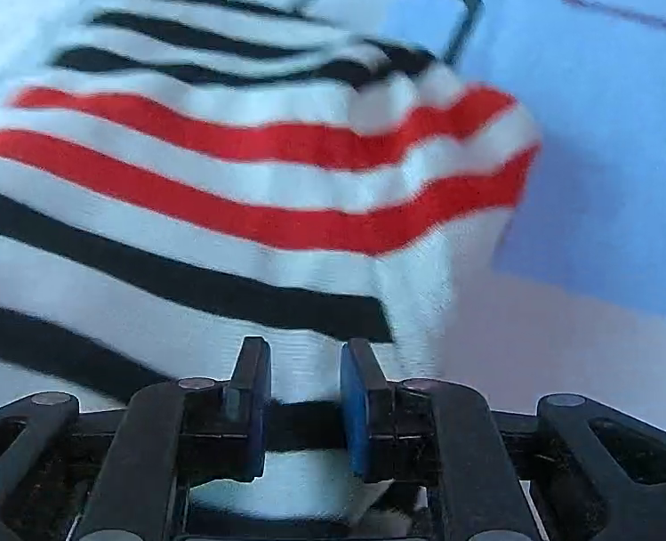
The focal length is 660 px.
Not the pixel distance, the real one: how far is the surface at [645, 147] from the surface at [67, 259]? Roughly is fine. Answer: Best guess: 255 millimetres.
Not the pixel distance, the real one: how far is the surface at [640, 91] from the surface at [332, 83]? Roughly is fine. Answer: Best guess: 166 millimetres.
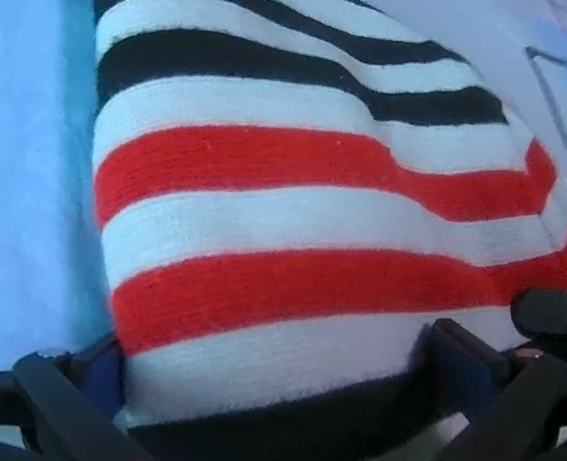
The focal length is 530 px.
Not the pixel distance, the real one: how far is the surface at [125, 109] from the surface at [235, 457]? Roughly is fine. Answer: Best guess: 95 millimetres.
Not the pixel distance, the real one: how far is the surface at [29, 85] from the surface at [499, 407]? Roughly is fine. Answer: Best guess: 163 millimetres.
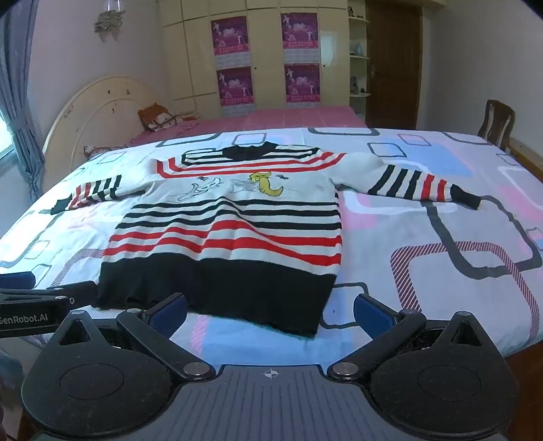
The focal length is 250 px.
Not the pixel distance, the real one: how far is the surface at [245, 152] from the surface at [376, 382]? Roughly is fine. Answer: Best guess: 647 millimetres.
Not the pixel distance, the real one: how far is the surface at [201, 326] from the surface at [418, 195]? Roughly is fine. Answer: Best guess: 426 millimetres.
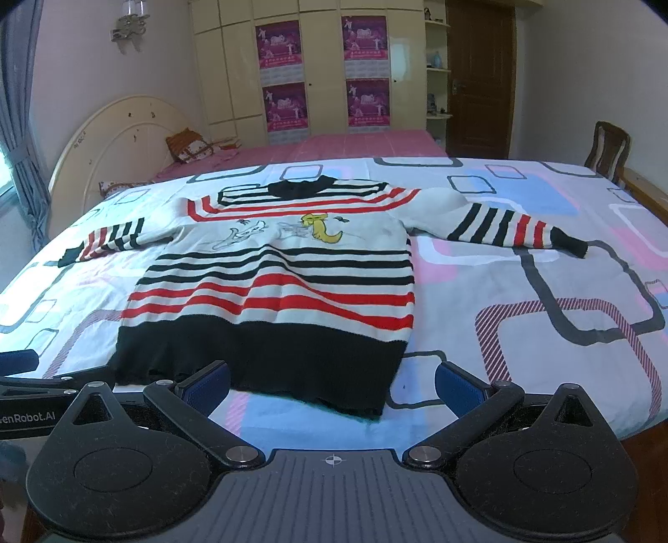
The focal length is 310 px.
Not the pixel distance, the real one: how far is the surface at [187, 305] from the surface at [199, 121]? Roughly is fine. Answer: Best guess: 2582 millimetres.
Not the pixel distance, the real one: how far is the surface at [265, 143] from the surface at [527, 127]? Roughly is fine. Answer: Best guess: 2724 millimetres.
